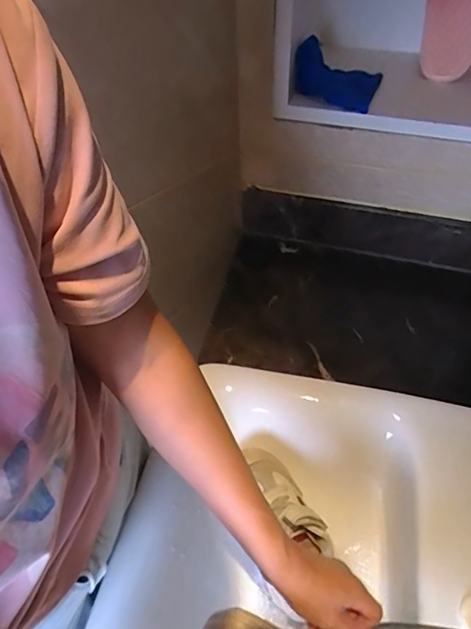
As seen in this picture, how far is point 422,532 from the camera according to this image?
0.51 meters

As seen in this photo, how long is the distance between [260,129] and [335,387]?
464 millimetres

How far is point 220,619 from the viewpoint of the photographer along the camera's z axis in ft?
1.15

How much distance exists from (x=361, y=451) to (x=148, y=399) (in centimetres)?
32.6

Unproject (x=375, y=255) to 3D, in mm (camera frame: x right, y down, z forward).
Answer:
(273, -115, 846)

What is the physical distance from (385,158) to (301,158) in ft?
0.46

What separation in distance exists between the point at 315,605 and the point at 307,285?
55.0 cm

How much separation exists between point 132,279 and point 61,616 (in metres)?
0.30

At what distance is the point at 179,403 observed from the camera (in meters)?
0.35

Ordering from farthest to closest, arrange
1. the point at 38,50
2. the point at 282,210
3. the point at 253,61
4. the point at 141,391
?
the point at 282,210
the point at 253,61
the point at 141,391
the point at 38,50

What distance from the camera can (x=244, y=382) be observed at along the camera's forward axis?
1.916ft

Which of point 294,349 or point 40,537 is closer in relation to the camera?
point 40,537

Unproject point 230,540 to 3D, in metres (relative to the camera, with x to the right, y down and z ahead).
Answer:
(-0.006, 0.268, 0.517)

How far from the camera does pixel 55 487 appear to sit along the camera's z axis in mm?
279

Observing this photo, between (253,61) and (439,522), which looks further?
(253,61)

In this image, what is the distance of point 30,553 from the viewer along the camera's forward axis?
26.6 cm

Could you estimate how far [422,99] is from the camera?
2.540 ft

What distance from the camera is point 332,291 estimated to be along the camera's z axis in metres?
0.80

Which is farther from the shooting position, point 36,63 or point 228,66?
point 228,66

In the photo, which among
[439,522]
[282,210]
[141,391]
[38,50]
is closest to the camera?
[38,50]

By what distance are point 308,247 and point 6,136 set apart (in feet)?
2.44

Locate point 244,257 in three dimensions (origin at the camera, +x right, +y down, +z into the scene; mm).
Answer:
(20, -120, 920)

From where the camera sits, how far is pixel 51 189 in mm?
208
